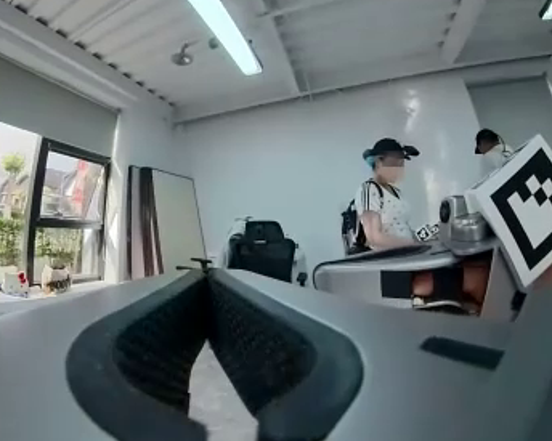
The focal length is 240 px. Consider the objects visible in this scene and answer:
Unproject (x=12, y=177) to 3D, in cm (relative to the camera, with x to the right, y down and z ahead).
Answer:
(-249.4, -24.9, 144.0)

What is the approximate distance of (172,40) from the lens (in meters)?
1.864

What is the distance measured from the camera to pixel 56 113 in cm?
175.7

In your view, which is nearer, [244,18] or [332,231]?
[244,18]

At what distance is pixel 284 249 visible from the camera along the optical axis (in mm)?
2150

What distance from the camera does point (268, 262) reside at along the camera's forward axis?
2130mm

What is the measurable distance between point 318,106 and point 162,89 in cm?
225.4

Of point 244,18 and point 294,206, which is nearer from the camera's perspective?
point 244,18

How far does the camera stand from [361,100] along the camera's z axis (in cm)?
316.4

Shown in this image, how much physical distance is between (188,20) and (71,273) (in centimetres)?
309.2

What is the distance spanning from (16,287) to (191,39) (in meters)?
3.127

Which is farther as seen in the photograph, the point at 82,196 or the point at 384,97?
the point at 384,97

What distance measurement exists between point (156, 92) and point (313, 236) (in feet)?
9.528

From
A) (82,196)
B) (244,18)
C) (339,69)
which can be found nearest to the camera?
(244,18)

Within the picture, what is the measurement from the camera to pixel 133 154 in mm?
2721

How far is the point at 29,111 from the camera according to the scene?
57.06 inches

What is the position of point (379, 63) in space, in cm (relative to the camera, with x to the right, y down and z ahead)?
(148.6, -194.6, 277.6)

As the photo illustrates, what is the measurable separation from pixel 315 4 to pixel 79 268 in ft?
12.707

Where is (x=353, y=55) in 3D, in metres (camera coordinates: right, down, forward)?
(1.075, -1.937, 2.578)

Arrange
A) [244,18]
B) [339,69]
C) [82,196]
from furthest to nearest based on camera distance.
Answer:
[339,69]
[82,196]
[244,18]

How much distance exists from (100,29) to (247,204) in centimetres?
286.5

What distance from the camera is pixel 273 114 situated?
3.440 m

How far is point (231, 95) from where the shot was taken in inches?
122.05
